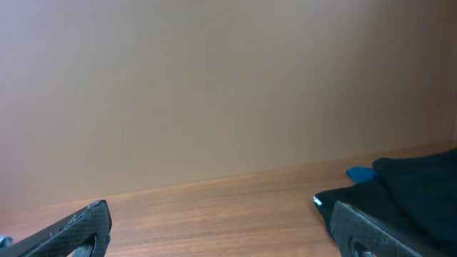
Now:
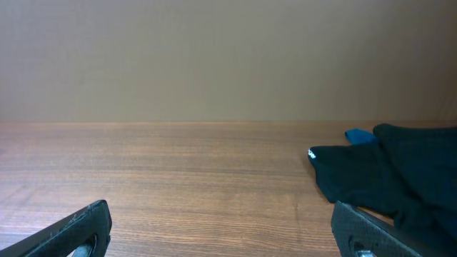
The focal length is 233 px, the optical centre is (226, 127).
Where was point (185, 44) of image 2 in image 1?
[184, 114]
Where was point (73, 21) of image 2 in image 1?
[84, 110]
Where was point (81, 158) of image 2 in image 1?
hidden
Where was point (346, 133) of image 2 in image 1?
[348, 172]
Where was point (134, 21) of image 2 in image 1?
[137, 101]
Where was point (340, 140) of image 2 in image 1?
[344, 181]
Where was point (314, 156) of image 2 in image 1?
[320, 203]
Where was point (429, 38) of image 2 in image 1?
[400, 74]
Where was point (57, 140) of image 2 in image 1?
hidden
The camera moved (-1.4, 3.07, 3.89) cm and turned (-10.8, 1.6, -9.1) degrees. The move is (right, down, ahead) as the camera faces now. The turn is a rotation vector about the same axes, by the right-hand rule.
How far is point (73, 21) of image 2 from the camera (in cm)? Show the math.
In image 1: (84, 110)
Lens distortion: small
Without the rotation = (84, 110) rotated by (10.8, -1.6, 9.1) degrees = (77, 40)
Shift in y = 40 - 21 = 19 px
Pixels from centre = 40 - 127 = -87 px
Depth = (focal length · move down - pixels from centre · move ahead) / shift = (233 · 3.07 - (-87) · 3.89) / 19 = (715.31 - (-338.43)) / 19 = 1053.74 / 19 = 55.5 cm
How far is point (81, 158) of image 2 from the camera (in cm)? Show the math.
In image 1: hidden, so can't triangulate
Depth ≈ 49.5 cm
